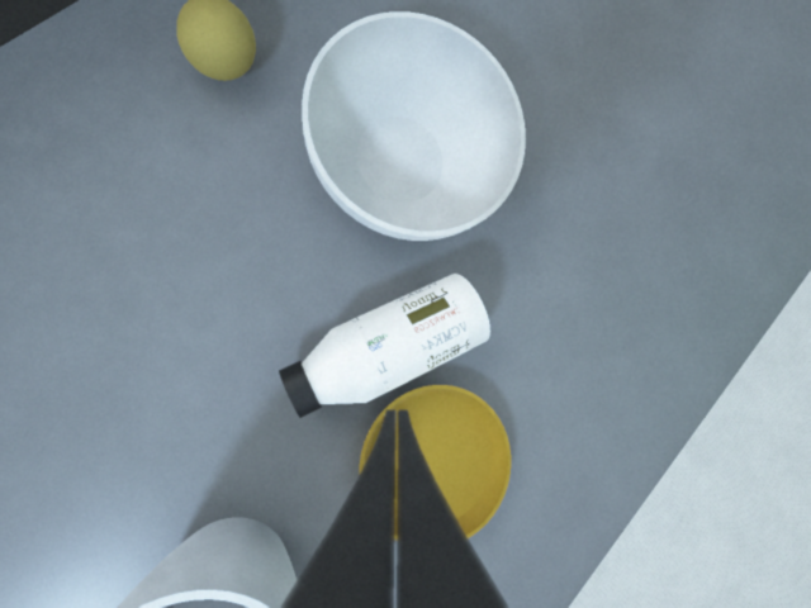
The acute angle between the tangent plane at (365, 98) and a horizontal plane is 39°.
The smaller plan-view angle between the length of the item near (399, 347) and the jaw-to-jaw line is 25°.
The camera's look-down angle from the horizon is 76°.
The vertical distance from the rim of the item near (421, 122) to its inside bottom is 5.1 centimeters.
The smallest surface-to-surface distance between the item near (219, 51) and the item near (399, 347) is 16.2 centimeters.
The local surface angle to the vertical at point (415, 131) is 90°.
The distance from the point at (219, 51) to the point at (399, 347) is 19.4 centimeters.
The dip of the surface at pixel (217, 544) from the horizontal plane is 83°.
